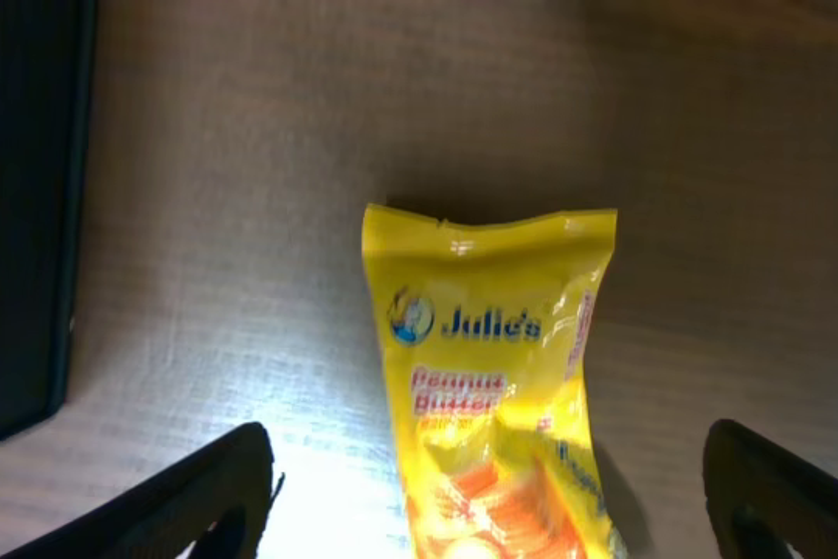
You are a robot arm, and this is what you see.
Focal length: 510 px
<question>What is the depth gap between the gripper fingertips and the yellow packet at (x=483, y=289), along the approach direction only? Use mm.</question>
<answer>Around 38 mm</answer>
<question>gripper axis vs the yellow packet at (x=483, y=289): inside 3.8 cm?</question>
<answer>Yes</answer>
